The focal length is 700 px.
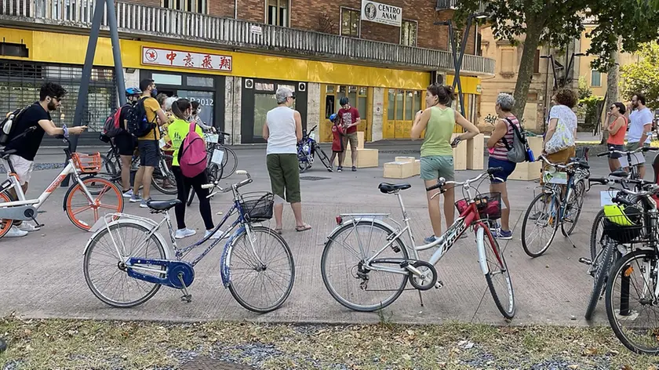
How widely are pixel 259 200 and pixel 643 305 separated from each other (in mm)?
2839

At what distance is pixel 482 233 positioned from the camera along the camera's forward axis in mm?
5344

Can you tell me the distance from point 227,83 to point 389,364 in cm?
2322

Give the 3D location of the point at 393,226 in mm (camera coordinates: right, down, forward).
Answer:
(500, 328, 5477)

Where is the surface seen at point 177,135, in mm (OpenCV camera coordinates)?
(-1722, -565, 7941)

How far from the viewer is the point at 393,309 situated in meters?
5.55

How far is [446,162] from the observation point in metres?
7.56

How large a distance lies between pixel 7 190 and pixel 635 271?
21.0 ft

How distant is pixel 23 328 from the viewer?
194 inches

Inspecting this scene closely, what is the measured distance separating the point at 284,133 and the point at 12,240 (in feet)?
10.6

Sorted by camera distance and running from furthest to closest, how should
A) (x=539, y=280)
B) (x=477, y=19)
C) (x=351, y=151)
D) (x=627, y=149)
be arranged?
(x=477, y=19), (x=351, y=151), (x=627, y=149), (x=539, y=280)

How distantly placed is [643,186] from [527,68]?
1805cm

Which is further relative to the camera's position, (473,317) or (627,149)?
(627,149)

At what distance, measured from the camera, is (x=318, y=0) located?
30250 mm

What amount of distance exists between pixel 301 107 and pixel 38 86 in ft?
35.9

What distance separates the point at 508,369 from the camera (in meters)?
4.39

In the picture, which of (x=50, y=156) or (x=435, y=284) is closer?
(x=435, y=284)

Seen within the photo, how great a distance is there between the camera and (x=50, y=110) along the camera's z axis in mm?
8461

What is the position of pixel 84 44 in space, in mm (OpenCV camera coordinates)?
(-7970, -4578, 22766)

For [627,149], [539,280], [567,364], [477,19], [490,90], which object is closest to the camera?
[567,364]

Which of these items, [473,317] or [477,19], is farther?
[477,19]

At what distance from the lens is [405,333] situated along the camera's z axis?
4.96m

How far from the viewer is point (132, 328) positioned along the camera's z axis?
4965mm
